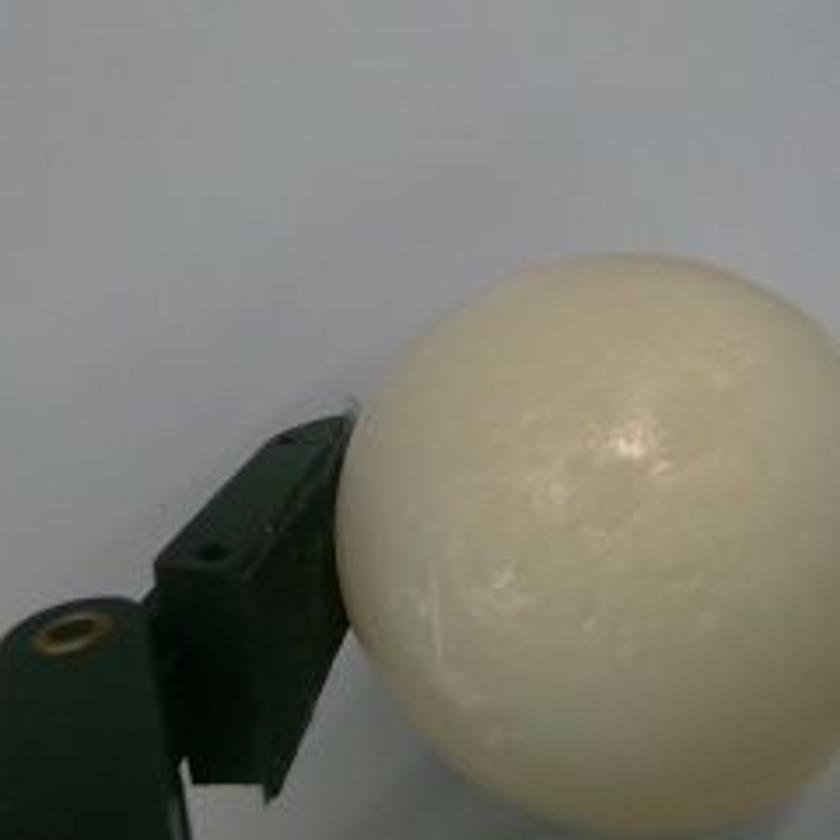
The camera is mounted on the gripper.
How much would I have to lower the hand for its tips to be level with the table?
0.029 metres
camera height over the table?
0.133 metres
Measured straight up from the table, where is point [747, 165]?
0.000 metres
